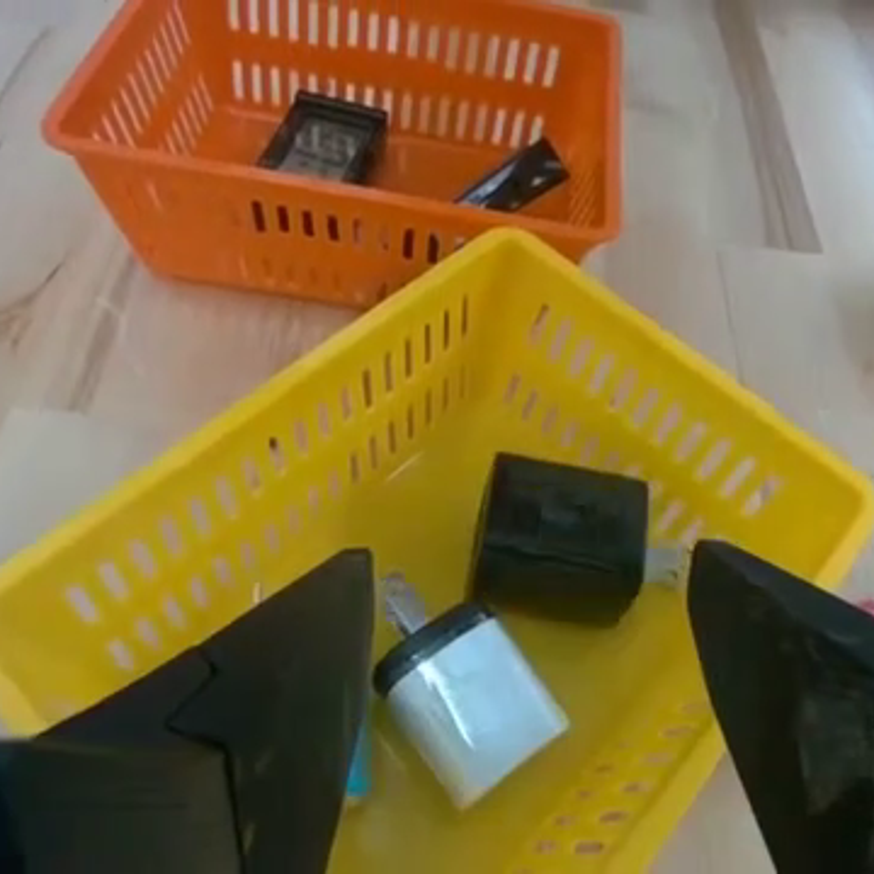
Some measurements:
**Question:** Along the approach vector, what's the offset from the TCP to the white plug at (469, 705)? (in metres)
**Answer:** 0.037 metres from the fingertips.

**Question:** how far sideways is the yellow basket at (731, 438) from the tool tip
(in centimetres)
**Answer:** Around 5.1 centimetres right.

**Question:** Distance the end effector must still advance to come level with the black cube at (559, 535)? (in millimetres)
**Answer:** Roughly 67 millimetres.

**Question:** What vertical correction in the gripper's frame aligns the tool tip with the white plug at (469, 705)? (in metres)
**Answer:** It's 0.050 metres down in the gripper's frame.

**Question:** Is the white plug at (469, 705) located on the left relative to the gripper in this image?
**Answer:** yes

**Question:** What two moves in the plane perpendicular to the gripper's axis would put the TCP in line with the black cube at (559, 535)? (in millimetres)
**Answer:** It's 10 millimetres right and 26 millimetres down.

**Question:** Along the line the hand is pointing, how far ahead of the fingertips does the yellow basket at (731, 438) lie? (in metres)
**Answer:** Roughly 0.078 metres ahead of the tips.

